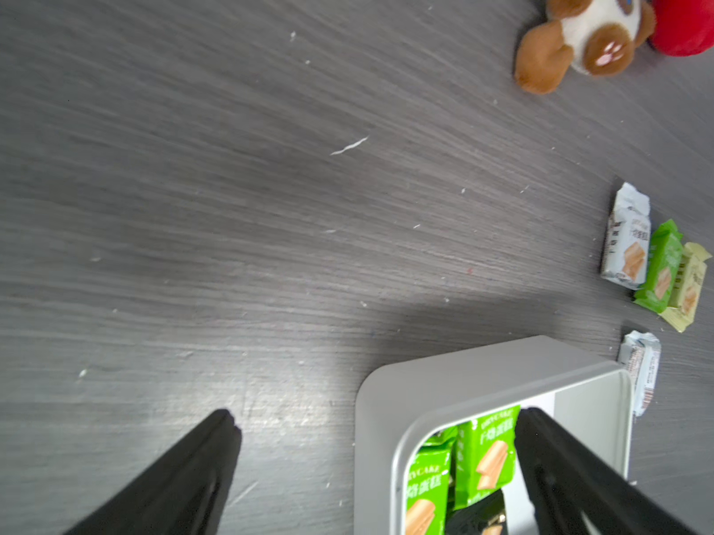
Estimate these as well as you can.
What is the distance that the fingertips are from the brown-and-white plush toy? around 0.264 metres
distance gripper fingertips→the green cookie packet at (x=665, y=246)? around 0.351 metres
